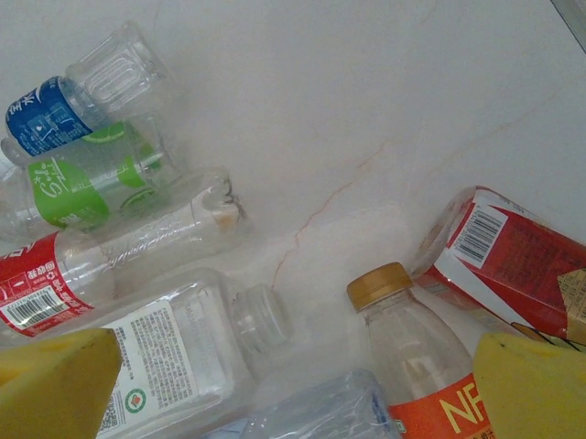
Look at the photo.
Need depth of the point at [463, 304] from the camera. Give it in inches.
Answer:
around 8.6 inches
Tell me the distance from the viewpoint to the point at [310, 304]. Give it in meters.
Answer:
around 0.260 meters
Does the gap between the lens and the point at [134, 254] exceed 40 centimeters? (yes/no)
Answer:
no
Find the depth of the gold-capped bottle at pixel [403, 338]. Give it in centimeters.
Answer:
around 21.3 centimeters
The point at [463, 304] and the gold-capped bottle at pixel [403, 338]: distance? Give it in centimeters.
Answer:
around 4.3 centimeters
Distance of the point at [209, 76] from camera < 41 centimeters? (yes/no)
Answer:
yes
